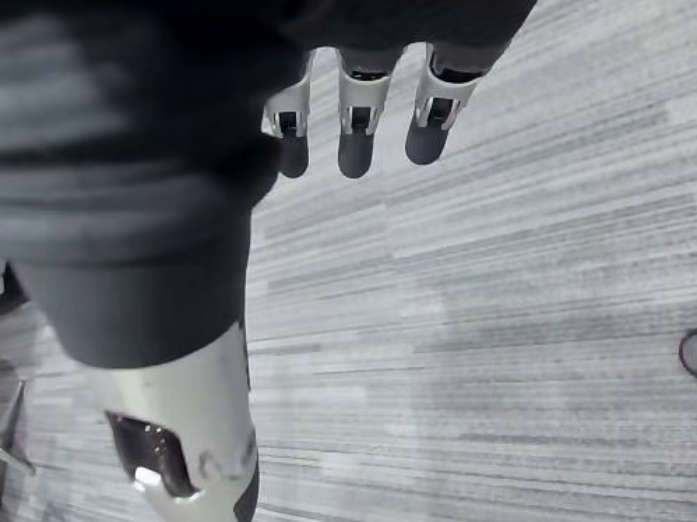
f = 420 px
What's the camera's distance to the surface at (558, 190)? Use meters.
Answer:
0.615 meters from the camera.
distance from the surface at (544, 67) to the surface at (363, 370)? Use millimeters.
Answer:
Looks like 549 millimeters.
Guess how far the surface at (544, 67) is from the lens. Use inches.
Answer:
25.3 inches or so.
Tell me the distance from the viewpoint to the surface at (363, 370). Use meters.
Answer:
Approximately 0.746 meters.
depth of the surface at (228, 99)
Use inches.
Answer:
It's about 1.9 inches away.
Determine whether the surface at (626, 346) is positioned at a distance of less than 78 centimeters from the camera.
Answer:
Yes.
